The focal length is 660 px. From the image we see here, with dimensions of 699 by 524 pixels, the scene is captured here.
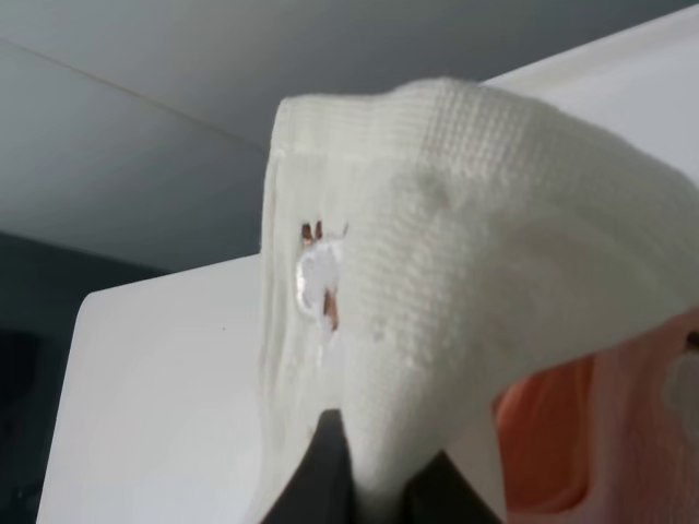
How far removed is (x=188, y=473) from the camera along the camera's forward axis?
45.1 centimetres

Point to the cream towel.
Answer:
(437, 284)

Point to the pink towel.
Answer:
[557,438]
